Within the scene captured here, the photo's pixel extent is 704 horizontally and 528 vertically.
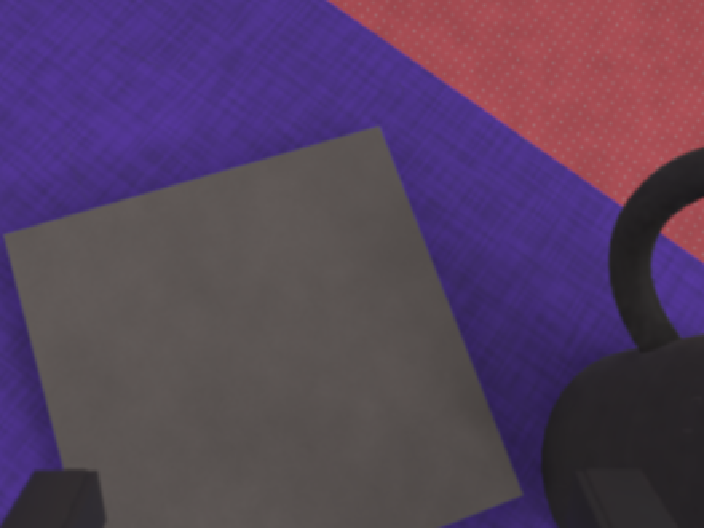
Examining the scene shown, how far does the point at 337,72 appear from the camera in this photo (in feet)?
0.697

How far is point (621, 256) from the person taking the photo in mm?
172

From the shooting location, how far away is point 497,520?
0.622 feet

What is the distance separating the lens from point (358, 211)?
0.640 ft

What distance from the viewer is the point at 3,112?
195mm

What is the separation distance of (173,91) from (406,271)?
0.086 m

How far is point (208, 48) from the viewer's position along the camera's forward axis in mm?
208

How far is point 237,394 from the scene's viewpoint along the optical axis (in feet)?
0.588

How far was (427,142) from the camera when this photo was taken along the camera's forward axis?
21.1cm

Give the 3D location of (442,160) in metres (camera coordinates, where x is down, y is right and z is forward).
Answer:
(-0.031, 0.027, 0.211)

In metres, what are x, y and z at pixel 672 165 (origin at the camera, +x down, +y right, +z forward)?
(-0.020, 0.064, 0.146)
